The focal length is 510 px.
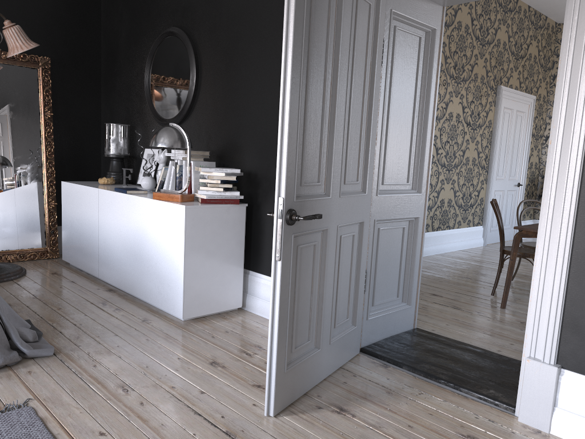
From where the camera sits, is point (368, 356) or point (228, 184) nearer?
point (368, 356)

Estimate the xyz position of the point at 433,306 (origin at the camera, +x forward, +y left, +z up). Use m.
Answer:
(4.59, -1.28, -0.69)

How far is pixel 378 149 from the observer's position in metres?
3.26

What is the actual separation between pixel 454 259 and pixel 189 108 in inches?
164

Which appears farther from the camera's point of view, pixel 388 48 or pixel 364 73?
pixel 388 48

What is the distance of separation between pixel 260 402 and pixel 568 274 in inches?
64.8

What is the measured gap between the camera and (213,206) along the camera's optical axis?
377cm

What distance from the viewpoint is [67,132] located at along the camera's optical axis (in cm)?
579

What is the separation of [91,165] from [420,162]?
4.09 meters

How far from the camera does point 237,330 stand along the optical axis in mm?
3680

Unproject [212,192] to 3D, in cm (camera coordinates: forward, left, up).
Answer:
(386, 61, 28)

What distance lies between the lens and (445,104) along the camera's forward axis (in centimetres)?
692

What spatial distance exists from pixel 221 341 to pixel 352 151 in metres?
1.56

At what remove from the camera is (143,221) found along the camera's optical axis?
160 inches

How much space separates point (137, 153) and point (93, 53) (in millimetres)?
1450

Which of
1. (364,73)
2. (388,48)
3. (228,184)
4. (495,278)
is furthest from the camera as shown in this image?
(495,278)

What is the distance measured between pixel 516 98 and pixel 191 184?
6.44 meters

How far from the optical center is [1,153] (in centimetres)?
525

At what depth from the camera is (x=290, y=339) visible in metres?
2.57

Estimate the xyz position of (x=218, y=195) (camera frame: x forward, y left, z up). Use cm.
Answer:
(388, 57, 26)

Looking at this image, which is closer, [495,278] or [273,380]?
[273,380]

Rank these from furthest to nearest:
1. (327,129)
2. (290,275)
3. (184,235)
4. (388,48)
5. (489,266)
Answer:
(489,266)
(184,235)
(388,48)
(327,129)
(290,275)

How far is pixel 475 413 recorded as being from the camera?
2639mm
